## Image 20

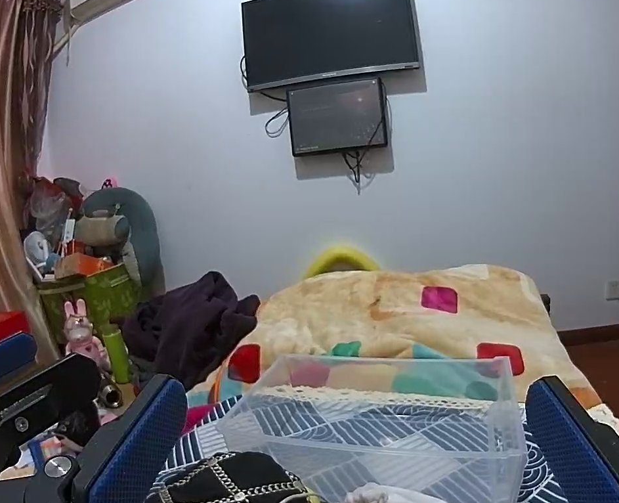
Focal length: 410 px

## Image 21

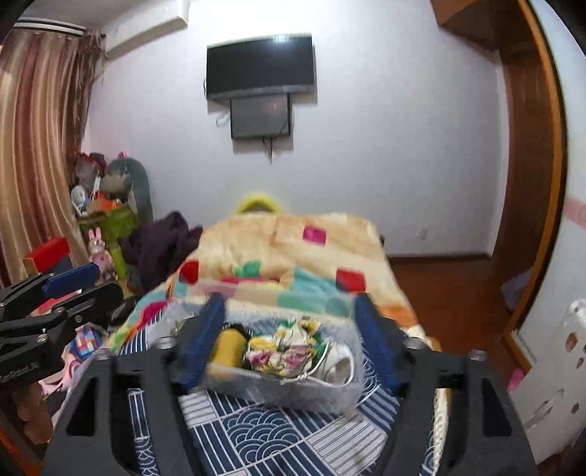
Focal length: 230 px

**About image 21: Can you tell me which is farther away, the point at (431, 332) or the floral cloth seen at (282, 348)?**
The point at (431, 332)

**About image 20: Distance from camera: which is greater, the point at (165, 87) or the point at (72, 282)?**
The point at (165, 87)

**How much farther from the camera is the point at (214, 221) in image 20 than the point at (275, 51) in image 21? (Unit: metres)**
0.70 m

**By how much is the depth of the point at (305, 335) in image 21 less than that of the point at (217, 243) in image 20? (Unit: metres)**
1.64 m

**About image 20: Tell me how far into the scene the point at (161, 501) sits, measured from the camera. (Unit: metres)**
0.23 m

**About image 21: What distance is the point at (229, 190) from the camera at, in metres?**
1.60 m

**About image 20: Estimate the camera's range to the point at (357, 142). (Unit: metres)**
1.56 m

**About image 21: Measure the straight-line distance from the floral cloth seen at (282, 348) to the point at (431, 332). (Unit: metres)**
1.21 m

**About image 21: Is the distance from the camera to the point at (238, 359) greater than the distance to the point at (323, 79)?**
No

